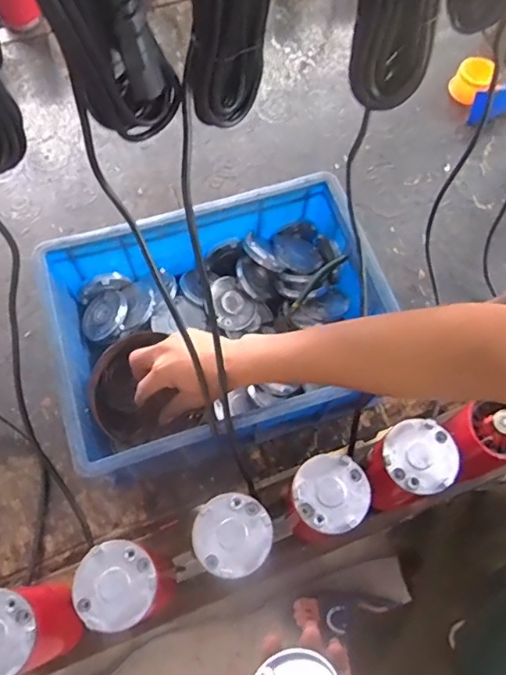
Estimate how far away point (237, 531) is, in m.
0.490
